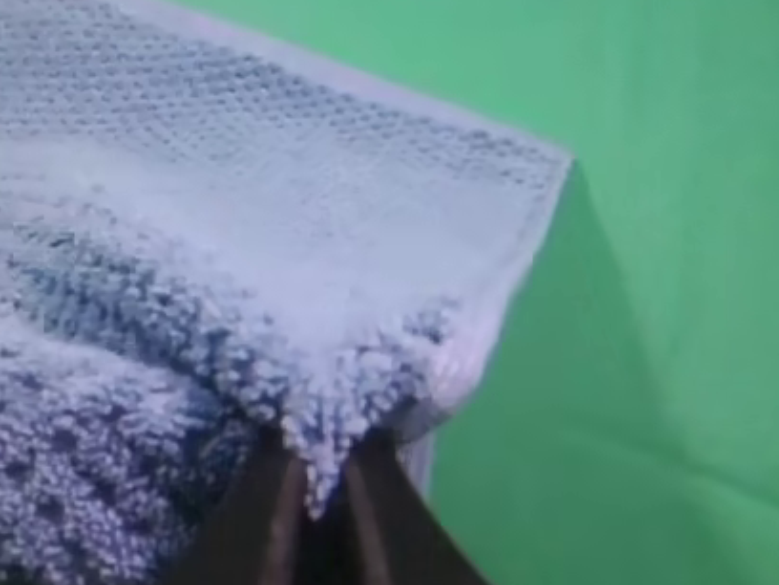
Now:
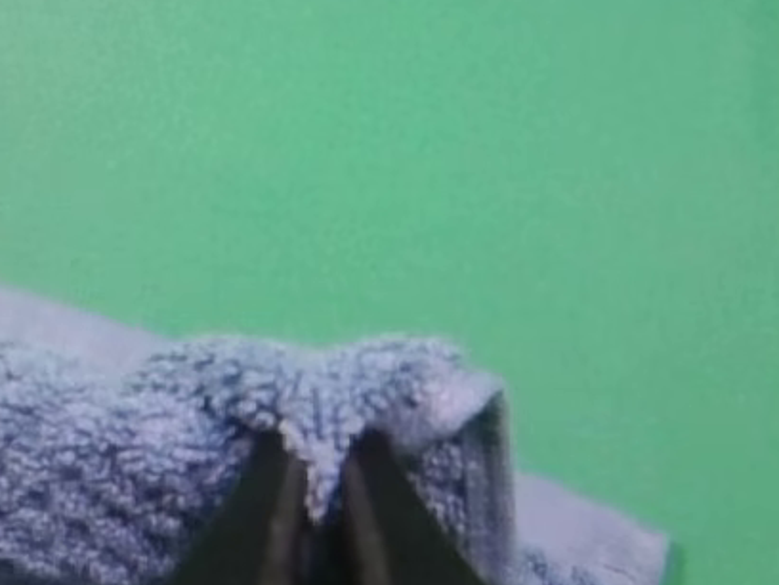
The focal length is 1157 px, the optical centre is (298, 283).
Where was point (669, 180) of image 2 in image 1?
[570, 110]
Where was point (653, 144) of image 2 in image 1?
[562, 87]
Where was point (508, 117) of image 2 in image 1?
[470, 63]
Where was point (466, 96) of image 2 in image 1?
[443, 48]
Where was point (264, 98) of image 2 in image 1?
[311, 37]
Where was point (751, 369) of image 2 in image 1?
[612, 226]
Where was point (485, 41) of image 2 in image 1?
[458, 15]
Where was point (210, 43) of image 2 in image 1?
[278, 0]
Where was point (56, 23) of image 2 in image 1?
out of view
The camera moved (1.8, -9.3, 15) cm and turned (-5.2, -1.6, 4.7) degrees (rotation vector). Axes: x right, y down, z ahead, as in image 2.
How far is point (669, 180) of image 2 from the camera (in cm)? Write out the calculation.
Match in image 1: (570, 110)
Lens distortion: small
Without the rotation = (570, 110) rotated by (5.2, 1.6, -4.7) degrees = (590, -24)
Disparity in y = -24 − 180 = -204 px
Pixels from centre = -24 − 283 = -307 px
Depth = (focal length × move down − pixels from centre × move ahead) ÷ disparity = (1157 × (-9.3) − (-307) × 15) ÷ (-204) = (-10760.1 − (-4605)) ÷ (-204) = -6155.1 ÷ (-204) = 30.2 cm
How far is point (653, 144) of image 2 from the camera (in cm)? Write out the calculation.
Match in image 1: (562, 87)
Lens distortion: small
Without the rotation = (562, 87) rotated by (5.2, 1.6, -4.7) degrees = (580, -48)
Disparity in y = -48 − 144 = -192 px
Pixels from centre = -48 − 283 = -331 px
Depth = (focal length × move down − pixels from centre × move ahead) ÷ disparity = (1157 × (-9.3) − (-331) × 15) ÷ (-192) = (-10760.1 − (-4965)) ÷ (-192) = -5795.1 ÷ (-192) = 30.2 cm
